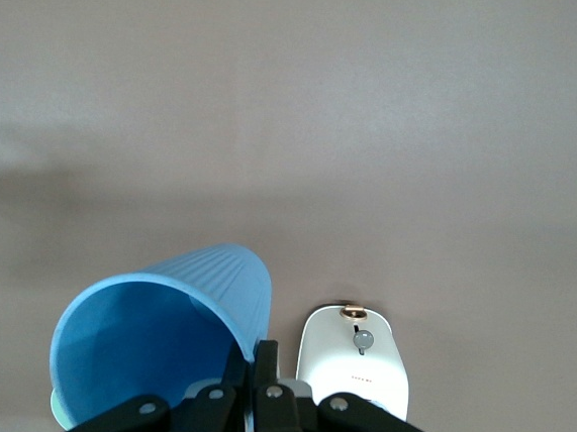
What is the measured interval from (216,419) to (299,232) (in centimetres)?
49.6

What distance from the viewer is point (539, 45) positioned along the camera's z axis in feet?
1.719

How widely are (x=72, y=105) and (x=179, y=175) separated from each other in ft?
0.640

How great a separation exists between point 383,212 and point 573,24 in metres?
0.344

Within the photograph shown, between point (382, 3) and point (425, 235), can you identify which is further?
point (425, 235)

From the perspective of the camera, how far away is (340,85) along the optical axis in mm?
553

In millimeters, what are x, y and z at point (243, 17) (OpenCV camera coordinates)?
(-64, -278, 546)

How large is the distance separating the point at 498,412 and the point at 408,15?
621 millimetres

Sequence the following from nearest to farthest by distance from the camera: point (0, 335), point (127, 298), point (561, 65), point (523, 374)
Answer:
point (127, 298) < point (561, 65) < point (523, 374) < point (0, 335)

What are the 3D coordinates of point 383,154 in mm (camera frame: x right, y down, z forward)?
(136, -88, 566)

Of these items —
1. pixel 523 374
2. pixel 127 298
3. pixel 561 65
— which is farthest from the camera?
pixel 523 374

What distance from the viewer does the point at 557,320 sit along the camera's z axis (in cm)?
59.2

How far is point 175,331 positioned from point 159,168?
416 mm

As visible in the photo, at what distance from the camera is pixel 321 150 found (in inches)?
22.52

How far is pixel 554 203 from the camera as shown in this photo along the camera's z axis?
1.839 feet

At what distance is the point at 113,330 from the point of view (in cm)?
18.8

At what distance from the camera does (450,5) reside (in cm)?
52.3

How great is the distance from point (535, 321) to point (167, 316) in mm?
587

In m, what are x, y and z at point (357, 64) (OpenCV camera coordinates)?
(0.095, -0.212, 0.546)

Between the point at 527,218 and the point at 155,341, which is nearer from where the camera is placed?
the point at 155,341

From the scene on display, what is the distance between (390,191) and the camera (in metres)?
0.575

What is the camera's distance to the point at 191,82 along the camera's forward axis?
568 millimetres
